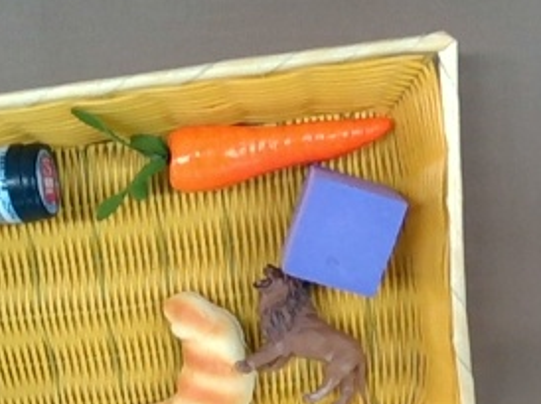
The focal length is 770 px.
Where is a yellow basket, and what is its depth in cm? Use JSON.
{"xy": [4, 343], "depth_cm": 53.2}
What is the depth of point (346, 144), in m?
0.48
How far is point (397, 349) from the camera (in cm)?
54.1
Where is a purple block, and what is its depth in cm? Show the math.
Pixel: (346, 225)
Edges: (327, 285), (360, 179)
Apparent size = √((360 − 327)² + (285 − 179)²) = 111 px
Physical size ≈ 6.6 cm
Depth = focal length × physical size ÷ apparent size = 770 × 6.6 ÷ 111 = 45.8 cm
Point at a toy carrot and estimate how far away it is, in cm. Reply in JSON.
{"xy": [206, 156], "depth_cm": 46.5}
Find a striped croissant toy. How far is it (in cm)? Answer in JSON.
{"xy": [214, 393], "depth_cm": 51.3}
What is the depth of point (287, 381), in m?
0.54
